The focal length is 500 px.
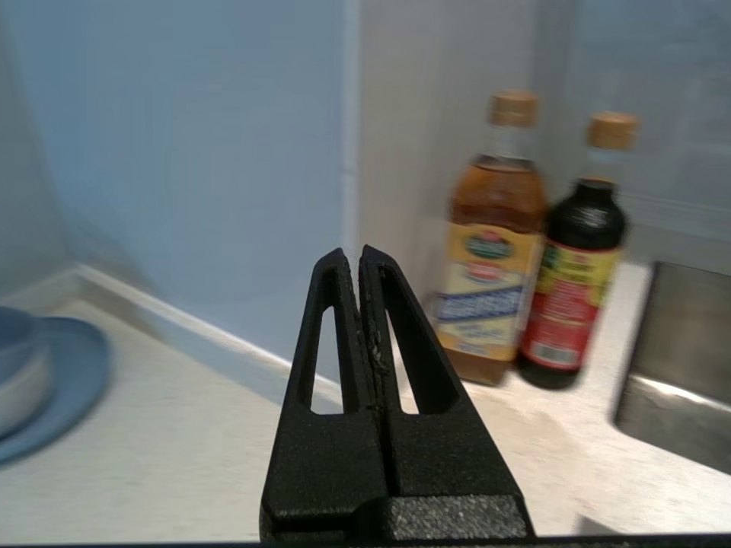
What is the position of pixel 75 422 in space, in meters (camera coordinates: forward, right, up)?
(0.422, -0.263, -0.134)

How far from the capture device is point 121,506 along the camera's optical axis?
0.353m

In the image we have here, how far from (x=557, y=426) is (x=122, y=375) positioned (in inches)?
16.27

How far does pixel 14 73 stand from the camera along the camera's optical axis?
1.561 feet

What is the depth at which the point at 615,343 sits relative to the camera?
0.540 metres

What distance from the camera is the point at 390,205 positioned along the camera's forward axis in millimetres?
370

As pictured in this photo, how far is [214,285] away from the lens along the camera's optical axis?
18.09 inches

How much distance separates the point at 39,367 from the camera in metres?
0.398

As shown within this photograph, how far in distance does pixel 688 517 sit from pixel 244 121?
1.372 ft

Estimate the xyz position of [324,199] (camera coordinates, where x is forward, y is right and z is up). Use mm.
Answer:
(341, -29, 52)

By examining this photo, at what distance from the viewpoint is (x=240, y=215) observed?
396mm

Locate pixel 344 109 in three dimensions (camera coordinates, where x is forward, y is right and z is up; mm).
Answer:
(299, -13, 99)

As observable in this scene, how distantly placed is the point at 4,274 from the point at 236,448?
35.4cm

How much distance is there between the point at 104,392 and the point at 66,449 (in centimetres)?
7.1

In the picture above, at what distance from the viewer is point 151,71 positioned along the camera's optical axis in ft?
1.221

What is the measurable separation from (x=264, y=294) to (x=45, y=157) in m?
0.324

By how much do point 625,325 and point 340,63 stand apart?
0.448 meters

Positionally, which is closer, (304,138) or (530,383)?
(304,138)

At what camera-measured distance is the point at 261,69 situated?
0.317 metres

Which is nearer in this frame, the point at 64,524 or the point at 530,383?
the point at 64,524
